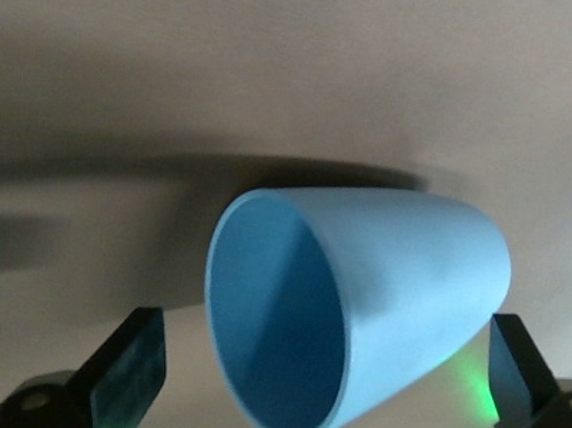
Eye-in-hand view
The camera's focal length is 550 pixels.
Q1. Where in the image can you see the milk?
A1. No milk in view, so I can't say.

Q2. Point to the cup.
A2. (401, 271)

